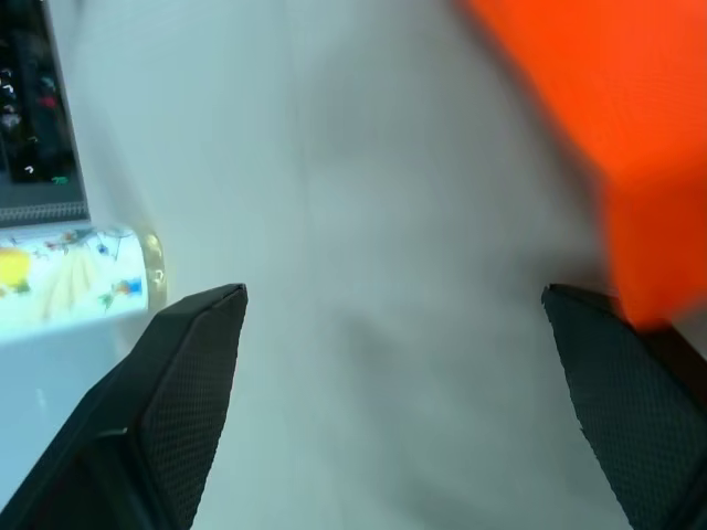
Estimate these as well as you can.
> hey which is further back, point (578, 313) or point (336, 167)
Point (336, 167)
> Am I right that point (328, 490) is closer to the camera than point (324, 166), or not? Write 1 for yes and 0 for no.
0
> What's the distance to point (418, 94) from the camera position?
Roughly 10.8 centimeters
> Give me the depth of point (533, 368).
Roughly 9.8 centimeters
> Point (363, 288) — depth?
Roughly 13.8 centimeters
> what is distance between point (578, 313) and point (363, 288)
Roughly 6.9 centimeters
